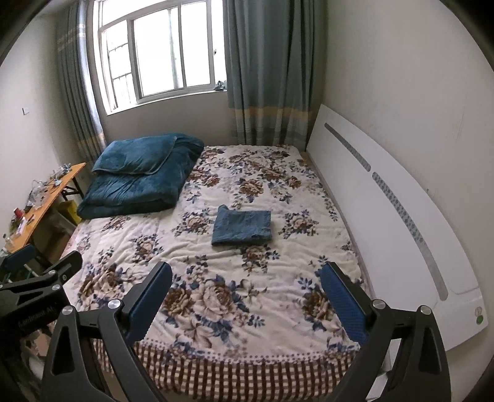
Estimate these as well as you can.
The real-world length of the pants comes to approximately 0.291 meters.
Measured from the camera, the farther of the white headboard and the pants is the pants.
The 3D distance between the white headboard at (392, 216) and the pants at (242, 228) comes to 0.709 meters.
